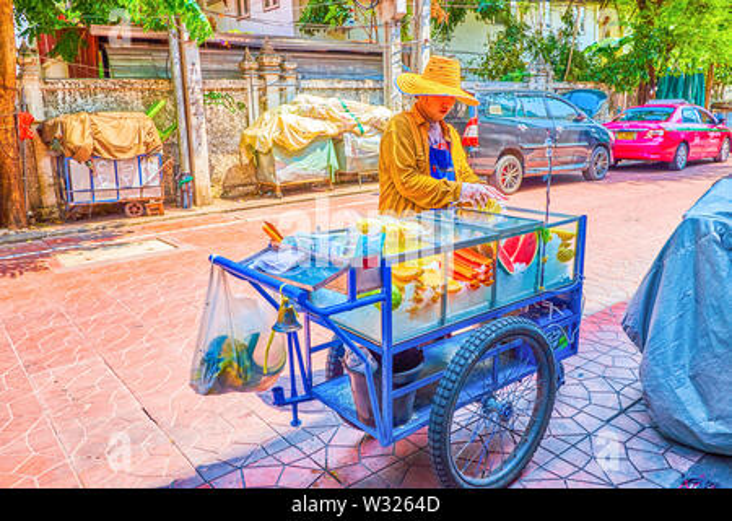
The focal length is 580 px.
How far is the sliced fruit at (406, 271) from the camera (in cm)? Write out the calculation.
Edge pixels: (391, 274), (424, 269)
Actual size ≈ 15.0 cm
Apparent size = √((424 - 391)² + (274 - 269)²) = 33 px
Distance from the camera = focal length × actual size / apparent size = 580 × 15.0 / 33 = 263.6 cm
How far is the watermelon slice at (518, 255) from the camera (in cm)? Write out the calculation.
Edge pixels: (516, 235), (516, 273)
Actual size ≈ 20.2 cm
Apparent size = 273 - 235 = 38 px
Distance from the camera = focal length × actual size / apparent size = 580 × 20.2 / 38 = 308.3 cm
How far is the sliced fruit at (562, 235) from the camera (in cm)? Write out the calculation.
Edge pixels: (550, 230), (576, 235)
Actual size ≈ 15.7 cm
Apparent size = √((576 - 550)² + (235 - 230)²) = 26 px
Distance from the camera = focal length × actual size / apparent size = 580 × 15.7 / 26 = 350.2 cm
